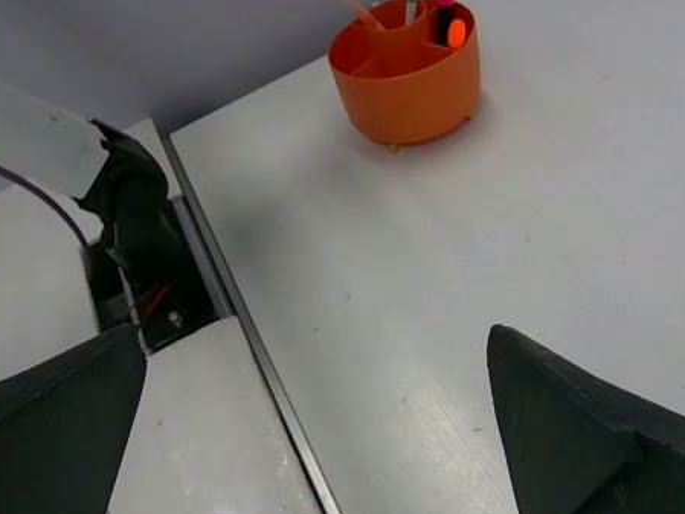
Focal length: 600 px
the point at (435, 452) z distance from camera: 0.41 m
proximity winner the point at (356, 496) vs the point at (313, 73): The point at (356, 496)
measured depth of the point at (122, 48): 0.74 m
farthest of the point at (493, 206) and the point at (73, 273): The point at (73, 273)
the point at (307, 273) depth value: 0.55 m
